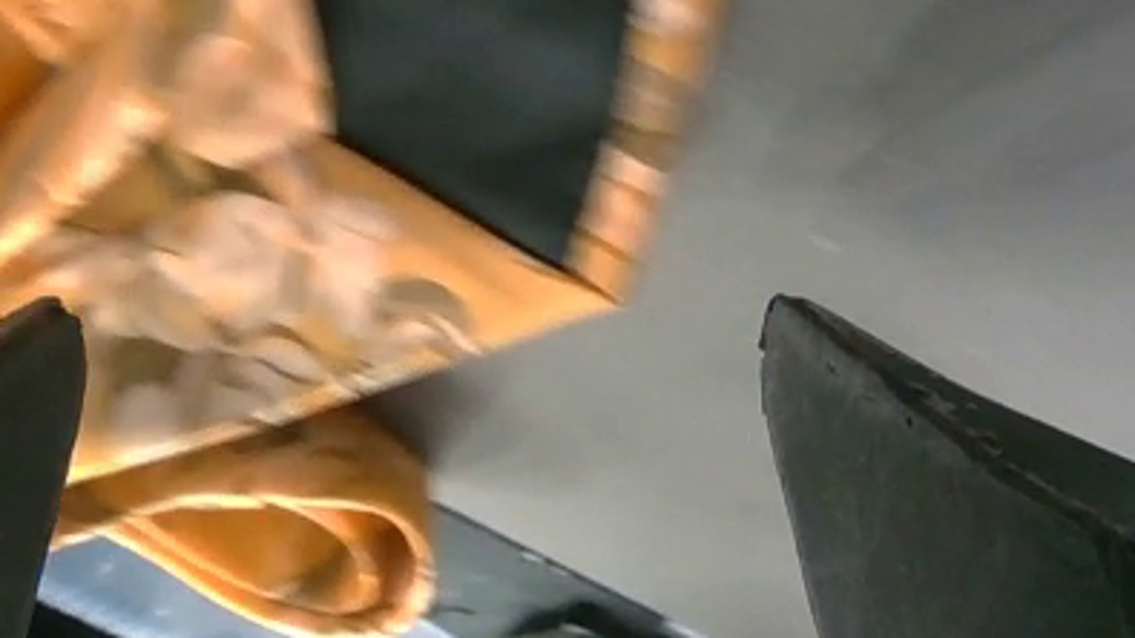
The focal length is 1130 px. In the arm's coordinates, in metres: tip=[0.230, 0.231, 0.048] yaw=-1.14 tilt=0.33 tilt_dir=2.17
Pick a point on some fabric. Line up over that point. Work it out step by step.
Fabric: pixel (340, 153)
Where the gripper would land: (492, 145)
Gap right in the image ≈ -0.022 m
Gap up in the image ≈ -0.005 m
Image right, in the arm's axes = (cos(yaw), sin(yaw)) = (cos(-1.14), sin(-1.14)) = (0.418, -0.909)
Image up, in the arm's axes = (-sin(yaw), cos(yaw)) = (0.909, 0.418)
Move = gap right × image right + gap up × image up = -0.022 × (0.418, -0.909) + (-0.005) × (0.909, 0.418) = (-0.014, 0.018) m
Goal = tip + move = (0.230, 0.231) + (-0.014, 0.018) = (0.216, 0.249) m
Length of the move = √((-0.014)² + 0.018²) = 0.023 m
Lined up to begin with (within 0.02 m)? 0.023 ≥ 0.02, so no
